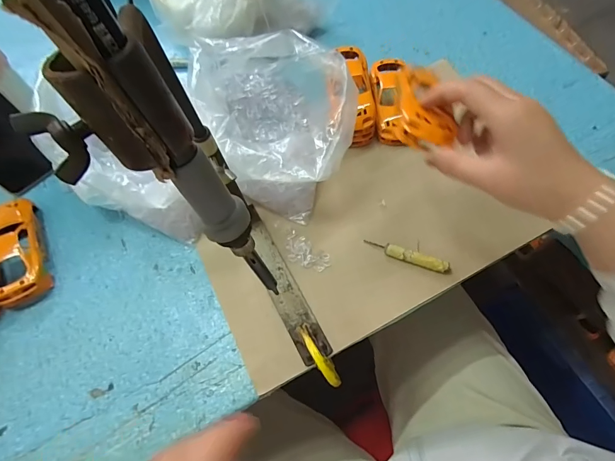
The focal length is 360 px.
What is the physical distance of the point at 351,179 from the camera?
425 millimetres

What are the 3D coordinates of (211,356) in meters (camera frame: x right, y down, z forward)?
(-0.090, 0.120, 0.351)

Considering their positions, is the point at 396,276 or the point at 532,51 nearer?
the point at 396,276

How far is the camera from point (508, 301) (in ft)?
2.37

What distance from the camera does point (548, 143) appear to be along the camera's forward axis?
24.9 cm

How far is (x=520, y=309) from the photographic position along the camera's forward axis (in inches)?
27.93

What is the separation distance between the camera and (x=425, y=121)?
0.956 ft

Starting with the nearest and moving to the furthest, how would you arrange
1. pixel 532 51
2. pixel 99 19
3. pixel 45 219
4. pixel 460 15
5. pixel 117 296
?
pixel 99 19, pixel 117 296, pixel 45 219, pixel 532 51, pixel 460 15

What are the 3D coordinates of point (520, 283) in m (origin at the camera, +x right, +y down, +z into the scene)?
(0.424, 0.105, 0.705)

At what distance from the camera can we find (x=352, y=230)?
39.8 cm

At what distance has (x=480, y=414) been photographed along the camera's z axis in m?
0.41

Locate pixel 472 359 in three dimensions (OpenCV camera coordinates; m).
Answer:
(0.220, 0.172, 0.473)

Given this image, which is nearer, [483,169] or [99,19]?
[99,19]

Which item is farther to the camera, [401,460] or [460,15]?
[460,15]

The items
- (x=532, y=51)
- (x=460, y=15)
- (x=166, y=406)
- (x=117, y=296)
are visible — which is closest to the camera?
(x=166, y=406)

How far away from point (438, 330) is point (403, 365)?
0.07 meters

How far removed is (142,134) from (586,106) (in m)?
0.54

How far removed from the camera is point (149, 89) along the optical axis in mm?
120

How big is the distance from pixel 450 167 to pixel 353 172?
156mm

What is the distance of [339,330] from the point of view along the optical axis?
352mm

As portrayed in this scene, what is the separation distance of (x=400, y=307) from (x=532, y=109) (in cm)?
20.5

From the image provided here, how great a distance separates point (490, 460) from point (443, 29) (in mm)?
565

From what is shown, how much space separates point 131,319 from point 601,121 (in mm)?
594
